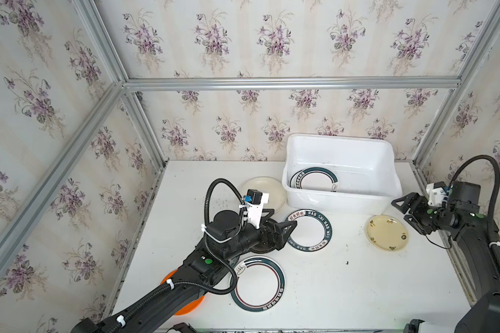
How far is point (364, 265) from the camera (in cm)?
92.0
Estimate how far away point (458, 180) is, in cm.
104.0
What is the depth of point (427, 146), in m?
1.207
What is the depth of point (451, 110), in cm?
105.8
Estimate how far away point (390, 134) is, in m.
1.202
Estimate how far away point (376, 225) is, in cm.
102.1
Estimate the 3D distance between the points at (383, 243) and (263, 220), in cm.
47.4
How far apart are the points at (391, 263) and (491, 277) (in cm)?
50.3
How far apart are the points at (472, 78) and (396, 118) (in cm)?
28.3
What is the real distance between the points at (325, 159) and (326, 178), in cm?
9.3
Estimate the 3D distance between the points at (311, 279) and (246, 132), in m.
0.665
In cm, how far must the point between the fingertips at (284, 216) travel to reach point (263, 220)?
6.4
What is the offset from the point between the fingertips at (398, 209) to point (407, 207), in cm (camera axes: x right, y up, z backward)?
-1.3, 1.2, 8.6
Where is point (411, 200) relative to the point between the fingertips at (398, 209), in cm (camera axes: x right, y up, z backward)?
-0.4, 3.1, 9.1
